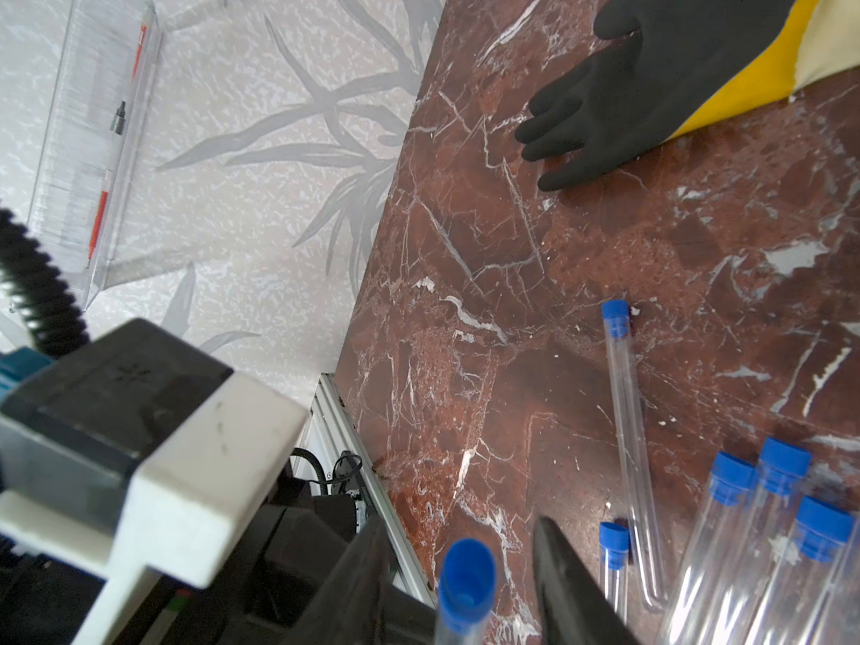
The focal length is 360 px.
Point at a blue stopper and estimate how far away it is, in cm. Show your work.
Position in the image: (470, 570)
Edges: (439, 584), (495, 589)
Size in the image = sqrt((495 - 439)^2 + (589 - 584)^2) = 56 px
Physical size ≈ 1.4 cm
Distance from the camera = focal length * physical size / size in the image = 360 * 1.4 / 56 = 9.0 cm
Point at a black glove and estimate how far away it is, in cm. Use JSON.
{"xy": [620, 104], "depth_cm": 24.4}
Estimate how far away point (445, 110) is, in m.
0.491
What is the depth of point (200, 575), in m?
0.075
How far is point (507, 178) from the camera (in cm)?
35.9
